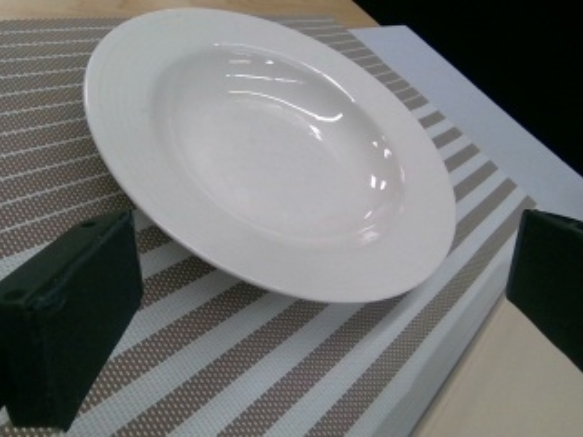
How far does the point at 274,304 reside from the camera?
189mm

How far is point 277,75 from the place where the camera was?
0.900ft

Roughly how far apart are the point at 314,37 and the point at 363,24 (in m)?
0.135

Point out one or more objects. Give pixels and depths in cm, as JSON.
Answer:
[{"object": "brown-and-white striped placemat", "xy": [8, 119], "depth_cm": 18.9}, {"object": "white deep plate", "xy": [268, 148], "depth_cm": 24.7}]

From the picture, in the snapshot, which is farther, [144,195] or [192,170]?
[192,170]

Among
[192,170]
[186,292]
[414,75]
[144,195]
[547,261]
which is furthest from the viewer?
[414,75]

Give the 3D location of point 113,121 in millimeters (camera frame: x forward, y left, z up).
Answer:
(169, 77, 42)

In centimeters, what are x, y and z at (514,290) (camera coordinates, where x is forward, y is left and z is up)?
(9.8, -5.5, -1.8)

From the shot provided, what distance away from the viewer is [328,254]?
0.617 ft

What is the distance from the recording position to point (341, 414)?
0.171 metres

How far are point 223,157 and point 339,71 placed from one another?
0.121m

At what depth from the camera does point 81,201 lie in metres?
0.179

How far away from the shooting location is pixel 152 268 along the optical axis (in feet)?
0.570

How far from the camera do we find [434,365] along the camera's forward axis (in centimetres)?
20.6

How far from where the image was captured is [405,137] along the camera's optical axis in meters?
0.270

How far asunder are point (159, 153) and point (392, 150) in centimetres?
15.4

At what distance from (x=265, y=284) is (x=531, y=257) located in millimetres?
89
